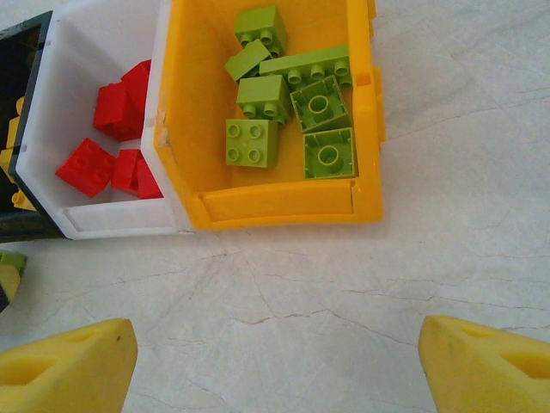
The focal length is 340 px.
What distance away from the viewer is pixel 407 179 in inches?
8.38

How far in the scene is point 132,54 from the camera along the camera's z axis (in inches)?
11.56

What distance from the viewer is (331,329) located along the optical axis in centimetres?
20.8

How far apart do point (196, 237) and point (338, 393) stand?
144 mm

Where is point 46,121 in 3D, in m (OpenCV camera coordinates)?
(-0.161, -0.062, 0.241)

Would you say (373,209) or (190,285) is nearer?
(373,209)

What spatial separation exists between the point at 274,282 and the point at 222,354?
0.201 ft

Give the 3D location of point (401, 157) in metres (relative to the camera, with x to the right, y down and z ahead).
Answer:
(0.085, -0.033, 0.218)

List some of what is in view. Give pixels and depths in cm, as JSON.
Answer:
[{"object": "white bin", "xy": [107, 222], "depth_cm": 23.9}, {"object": "orange bin", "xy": [284, 206], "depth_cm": 19.5}]

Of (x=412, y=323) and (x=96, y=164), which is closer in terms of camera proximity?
(x=412, y=323)

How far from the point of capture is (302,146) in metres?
0.241

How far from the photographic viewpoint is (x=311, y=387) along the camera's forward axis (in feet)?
0.668

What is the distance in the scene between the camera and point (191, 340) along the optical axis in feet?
0.790

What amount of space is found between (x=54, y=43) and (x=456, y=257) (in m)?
0.317

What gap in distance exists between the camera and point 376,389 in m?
0.191

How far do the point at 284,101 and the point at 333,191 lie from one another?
0.083m

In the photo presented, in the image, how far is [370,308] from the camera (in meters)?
0.202

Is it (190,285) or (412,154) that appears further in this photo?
(190,285)
